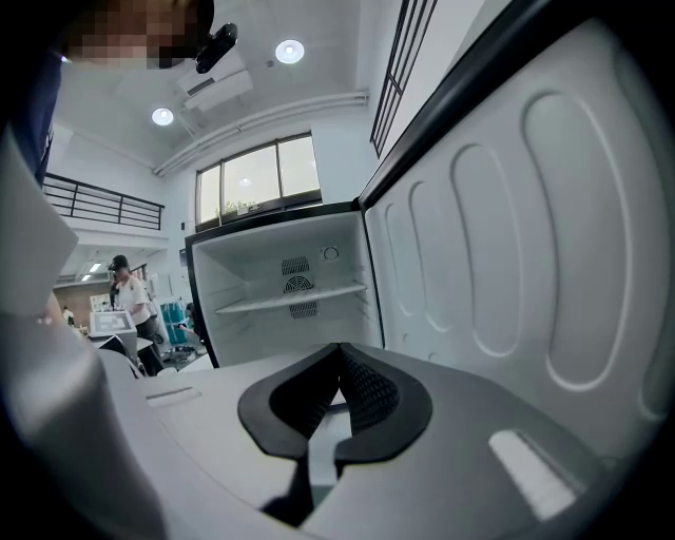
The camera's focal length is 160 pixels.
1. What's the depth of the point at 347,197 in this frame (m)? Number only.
2.906
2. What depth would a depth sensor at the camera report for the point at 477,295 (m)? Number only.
0.093
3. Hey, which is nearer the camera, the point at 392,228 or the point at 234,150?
point at 392,228
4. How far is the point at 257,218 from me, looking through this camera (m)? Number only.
0.282
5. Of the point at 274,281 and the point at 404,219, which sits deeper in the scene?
point at 274,281
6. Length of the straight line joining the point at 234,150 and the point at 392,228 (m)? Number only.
4.980
